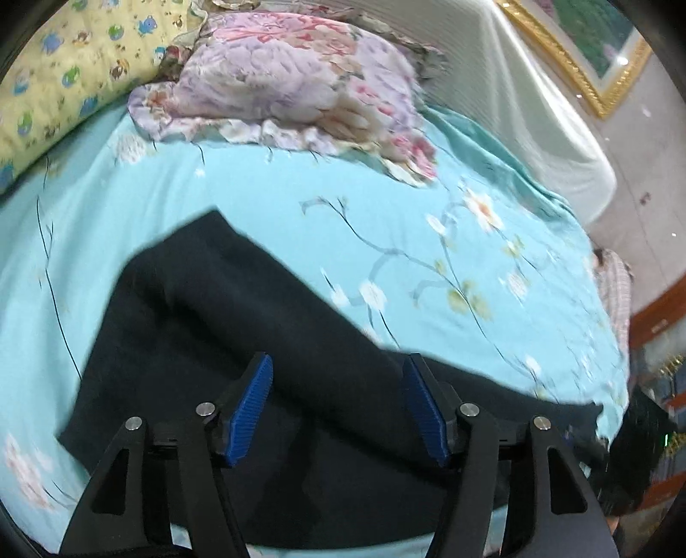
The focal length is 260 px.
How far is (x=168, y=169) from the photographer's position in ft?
0.712

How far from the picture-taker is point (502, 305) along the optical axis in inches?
12.55

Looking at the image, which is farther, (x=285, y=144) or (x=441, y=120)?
(x=441, y=120)

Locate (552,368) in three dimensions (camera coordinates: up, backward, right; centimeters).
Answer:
(-12.1, -28.8, 32.5)

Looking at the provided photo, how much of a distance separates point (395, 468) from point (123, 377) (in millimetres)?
203

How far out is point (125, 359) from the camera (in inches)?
5.11

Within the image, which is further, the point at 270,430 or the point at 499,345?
the point at 499,345

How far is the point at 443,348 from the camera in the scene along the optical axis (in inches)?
9.78

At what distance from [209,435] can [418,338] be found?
0.704 ft

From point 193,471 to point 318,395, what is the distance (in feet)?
0.378

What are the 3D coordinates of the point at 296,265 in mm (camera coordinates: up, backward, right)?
(20, -230, -36)

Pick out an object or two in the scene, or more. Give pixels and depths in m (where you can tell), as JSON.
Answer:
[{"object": "yellow patterned pillow", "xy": [55, 73]}, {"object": "floral pillow", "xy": [299, 85], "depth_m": 0.264}, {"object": "turquoise floral bedspread", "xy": [386, 222], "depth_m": 0.295}, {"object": "cream headboard", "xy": [514, 98], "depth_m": 0.360}]

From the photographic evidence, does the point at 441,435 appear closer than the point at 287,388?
Yes

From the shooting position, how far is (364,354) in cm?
16.9

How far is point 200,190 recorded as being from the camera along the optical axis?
0.223 meters

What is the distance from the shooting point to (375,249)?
273mm

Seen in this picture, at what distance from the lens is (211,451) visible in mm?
57

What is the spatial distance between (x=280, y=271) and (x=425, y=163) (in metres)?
0.340
